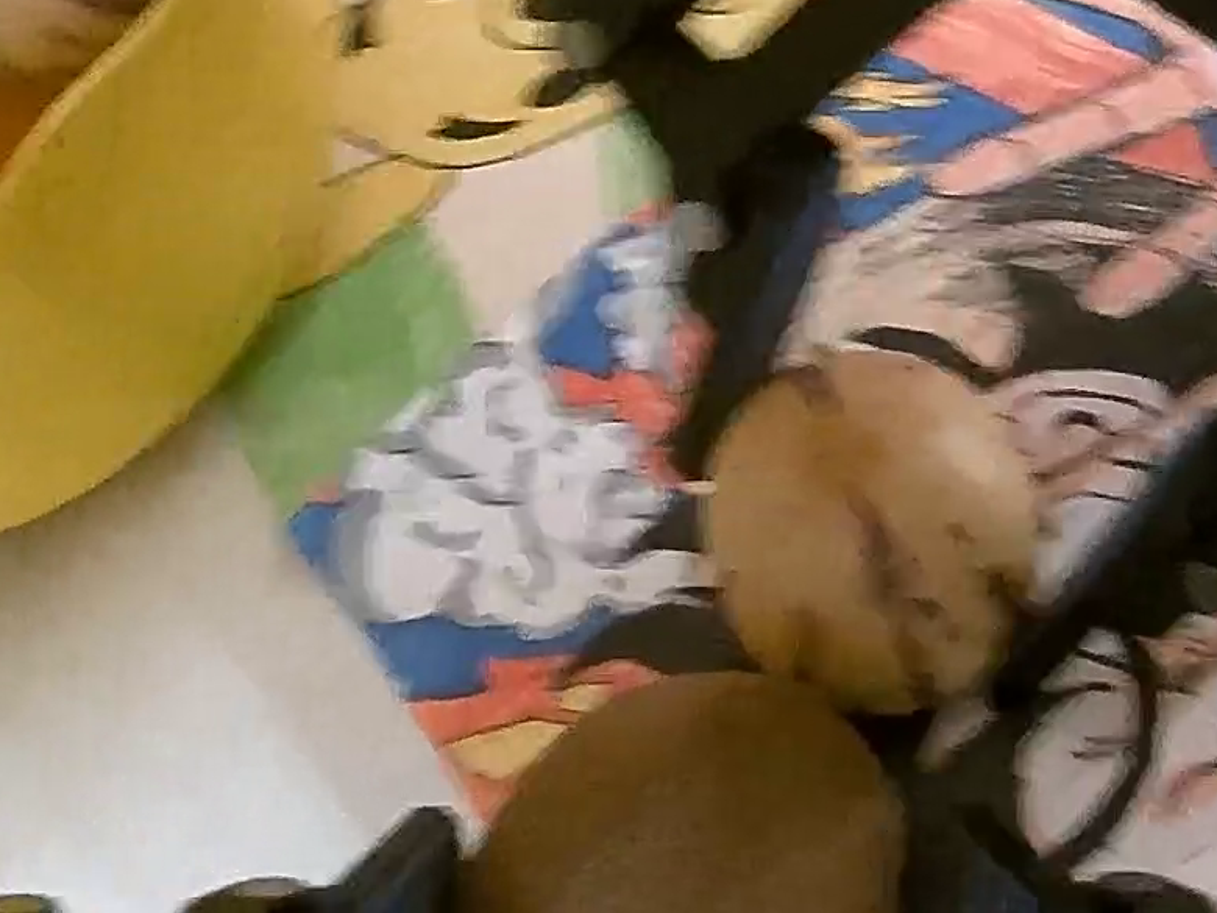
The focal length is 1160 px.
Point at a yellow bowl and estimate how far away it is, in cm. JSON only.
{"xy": [64, 348], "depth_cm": 19.4}
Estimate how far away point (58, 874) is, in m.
0.201
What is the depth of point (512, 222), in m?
0.254
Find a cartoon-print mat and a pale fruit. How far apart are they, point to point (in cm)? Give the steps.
Cartoon-print mat: at (517, 504), depth ≈ 21.1 cm
Pale fruit: at (876, 551), depth ≈ 14.3 cm
Offset across the image ≈ 5.6 cm
Depth offset = 21.1 - 14.3 = 6.8 cm
Total distance = √(offset across the image² + depth offset²) = √(5.6² + 6.8²) = 8.8 cm
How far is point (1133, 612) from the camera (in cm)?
13.7
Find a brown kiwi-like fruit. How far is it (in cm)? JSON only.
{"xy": [688, 910], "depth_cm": 12.6}
